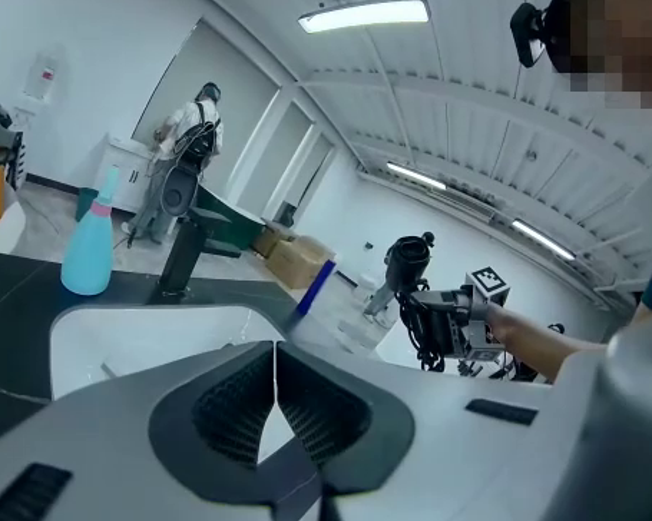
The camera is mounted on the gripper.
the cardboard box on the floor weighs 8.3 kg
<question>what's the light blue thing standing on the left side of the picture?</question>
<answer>it's a plastic bottle with a pointed top.</answer>
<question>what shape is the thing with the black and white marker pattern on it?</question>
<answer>a cube</answer>
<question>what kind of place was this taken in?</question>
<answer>an indoor workspace with white walls</answer>
<question>I want to know how far the spot at (115, 239) is from the camera. Report lengths in meters. No need to be exact. Leave out the unit.</question>
<answer>1.4</answer>
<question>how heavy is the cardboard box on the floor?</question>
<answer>8.3 kg</answer>
<question>I'm checking: the spot seen at (404, 258) further than 0.28 m from the camera?</question>
<answer>Yes.</answer>
